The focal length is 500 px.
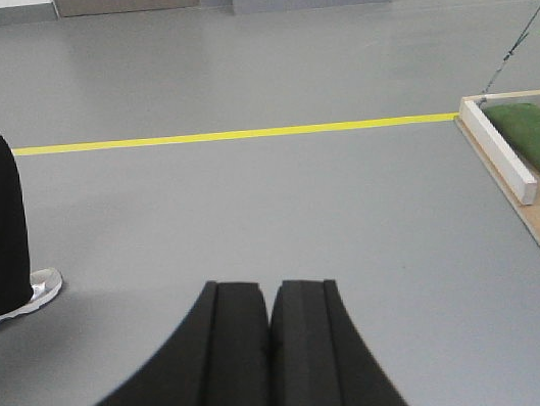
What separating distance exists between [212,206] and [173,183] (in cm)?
20.4

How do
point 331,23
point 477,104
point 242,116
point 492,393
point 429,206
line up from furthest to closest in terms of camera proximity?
point 331,23
point 242,116
point 477,104
point 429,206
point 492,393

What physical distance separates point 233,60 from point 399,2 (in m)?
1.134

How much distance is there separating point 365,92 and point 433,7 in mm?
1096

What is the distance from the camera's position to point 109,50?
108.68 inches

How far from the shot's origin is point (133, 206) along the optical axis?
1.618m

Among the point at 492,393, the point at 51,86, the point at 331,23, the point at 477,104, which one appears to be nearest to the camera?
the point at 492,393

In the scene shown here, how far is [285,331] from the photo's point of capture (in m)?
0.113

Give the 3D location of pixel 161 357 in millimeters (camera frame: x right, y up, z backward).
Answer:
(-22, -32, -106)

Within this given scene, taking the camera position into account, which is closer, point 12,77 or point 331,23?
point 12,77

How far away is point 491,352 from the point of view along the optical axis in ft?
3.565

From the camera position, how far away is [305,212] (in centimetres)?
151.2

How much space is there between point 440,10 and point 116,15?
198.3 centimetres

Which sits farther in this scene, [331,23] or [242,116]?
[331,23]

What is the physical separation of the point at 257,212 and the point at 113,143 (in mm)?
747

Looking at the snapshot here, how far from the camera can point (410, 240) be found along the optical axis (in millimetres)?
1373

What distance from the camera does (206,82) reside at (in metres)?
2.317

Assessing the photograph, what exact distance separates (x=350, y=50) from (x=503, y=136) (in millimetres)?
1026

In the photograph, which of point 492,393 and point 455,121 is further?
point 455,121

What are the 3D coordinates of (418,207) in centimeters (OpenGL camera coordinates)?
(43.3, -1.2, -148.1)

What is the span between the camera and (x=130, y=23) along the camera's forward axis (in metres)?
3.109

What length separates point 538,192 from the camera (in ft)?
4.762

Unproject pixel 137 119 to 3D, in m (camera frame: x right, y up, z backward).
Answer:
(-0.550, 0.348, -2.090)
